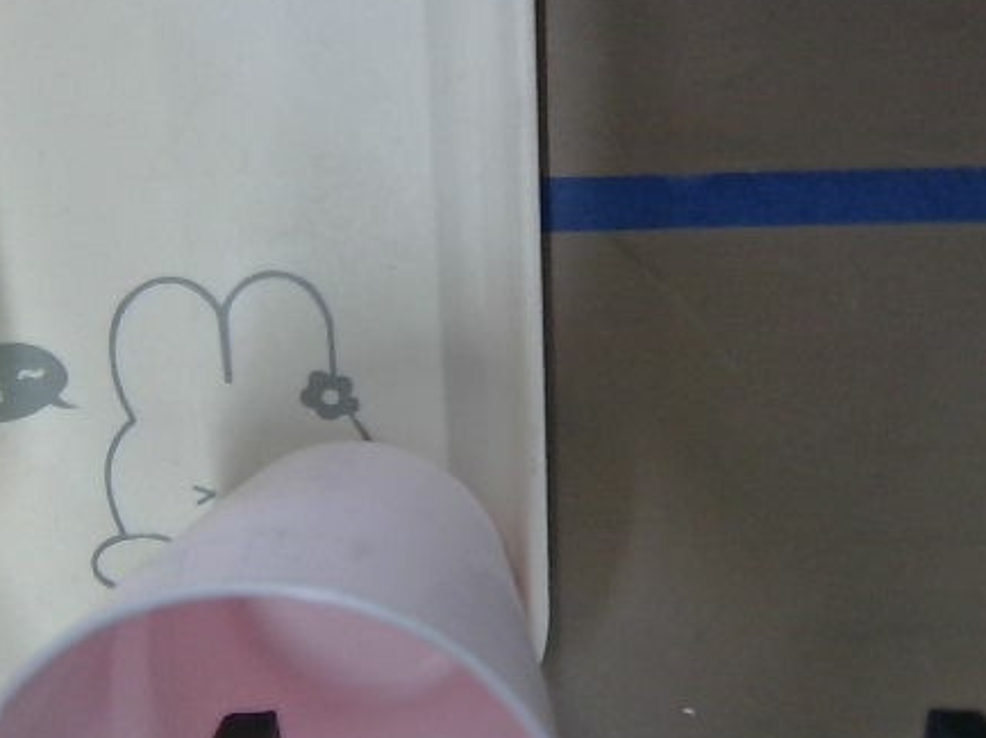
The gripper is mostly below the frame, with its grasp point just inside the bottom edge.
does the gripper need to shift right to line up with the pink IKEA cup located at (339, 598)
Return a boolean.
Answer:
False
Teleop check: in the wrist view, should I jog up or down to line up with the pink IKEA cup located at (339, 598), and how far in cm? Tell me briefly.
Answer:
About 3.2 cm up.
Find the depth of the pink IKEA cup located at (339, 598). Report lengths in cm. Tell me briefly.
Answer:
About 12.5 cm from the camera.
